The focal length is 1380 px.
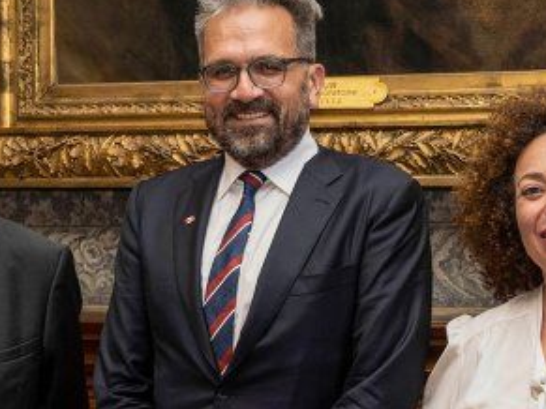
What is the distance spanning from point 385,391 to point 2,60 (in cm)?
214

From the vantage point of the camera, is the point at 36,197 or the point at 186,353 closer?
the point at 186,353

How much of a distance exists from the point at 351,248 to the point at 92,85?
1783 mm

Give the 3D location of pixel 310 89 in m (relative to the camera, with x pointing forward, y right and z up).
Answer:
(2.64, 0.07, 0.22)

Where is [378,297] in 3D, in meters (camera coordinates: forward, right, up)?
(2.51, 0.19, -0.17)

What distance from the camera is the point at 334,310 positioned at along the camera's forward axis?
2.53m

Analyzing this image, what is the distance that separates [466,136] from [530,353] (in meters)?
1.42

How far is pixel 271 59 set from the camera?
8.39 feet

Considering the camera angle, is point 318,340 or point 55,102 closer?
point 318,340

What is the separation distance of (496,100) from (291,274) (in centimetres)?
142

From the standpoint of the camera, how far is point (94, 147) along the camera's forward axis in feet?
13.4

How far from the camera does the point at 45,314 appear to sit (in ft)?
9.00

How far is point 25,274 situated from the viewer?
2.74 m

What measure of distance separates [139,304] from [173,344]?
0.13 meters

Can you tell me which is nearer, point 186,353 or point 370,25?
point 186,353

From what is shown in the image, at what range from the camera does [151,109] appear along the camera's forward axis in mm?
4059

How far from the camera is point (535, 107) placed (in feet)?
8.18

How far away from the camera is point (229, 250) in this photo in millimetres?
2596

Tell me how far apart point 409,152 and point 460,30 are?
0.37 m

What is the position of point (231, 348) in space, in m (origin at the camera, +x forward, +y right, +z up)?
(2.54, -0.08, -0.26)

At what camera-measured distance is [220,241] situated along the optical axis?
2.63 metres
